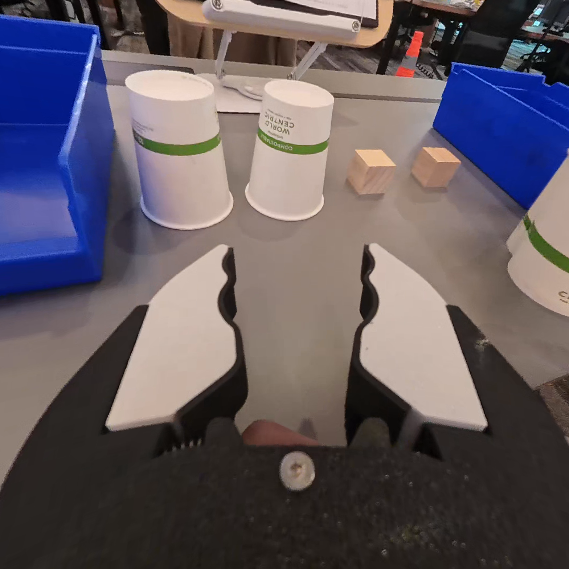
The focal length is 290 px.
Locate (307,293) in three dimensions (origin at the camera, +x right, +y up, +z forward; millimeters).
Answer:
(20, -7, 248)

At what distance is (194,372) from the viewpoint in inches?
2.85

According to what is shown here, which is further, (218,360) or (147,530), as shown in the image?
(218,360)

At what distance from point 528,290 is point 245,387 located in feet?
1.037

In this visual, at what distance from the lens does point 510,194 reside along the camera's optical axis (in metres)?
0.399

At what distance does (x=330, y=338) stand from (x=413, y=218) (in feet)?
0.667

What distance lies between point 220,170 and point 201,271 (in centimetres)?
19.1

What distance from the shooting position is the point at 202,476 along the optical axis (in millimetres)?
51

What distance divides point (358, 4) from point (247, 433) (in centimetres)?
54.2

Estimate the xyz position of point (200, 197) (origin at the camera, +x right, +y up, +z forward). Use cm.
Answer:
(-7.4, 7.9, 26.4)

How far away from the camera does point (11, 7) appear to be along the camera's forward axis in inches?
89.15

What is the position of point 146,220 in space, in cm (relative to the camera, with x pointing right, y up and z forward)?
(-13.0, 6.1, 28.2)

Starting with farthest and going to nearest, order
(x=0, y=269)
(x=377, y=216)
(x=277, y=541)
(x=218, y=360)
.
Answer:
1. (x=377, y=216)
2. (x=0, y=269)
3. (x=218, y=360)
4. (x=277, y=541)

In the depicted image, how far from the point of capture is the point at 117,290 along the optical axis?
23.0cm

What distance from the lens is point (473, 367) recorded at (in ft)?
0.228

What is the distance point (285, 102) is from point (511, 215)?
0.335m

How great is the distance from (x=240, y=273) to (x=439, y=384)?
20.4cm

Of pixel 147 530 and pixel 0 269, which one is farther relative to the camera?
pixel 0 269

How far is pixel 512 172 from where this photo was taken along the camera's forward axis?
388 mm

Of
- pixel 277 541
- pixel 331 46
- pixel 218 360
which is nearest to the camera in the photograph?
pixel 277 541

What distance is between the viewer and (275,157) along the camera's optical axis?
10.37 inches

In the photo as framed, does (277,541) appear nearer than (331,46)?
Yes

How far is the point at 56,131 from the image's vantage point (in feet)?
1.164
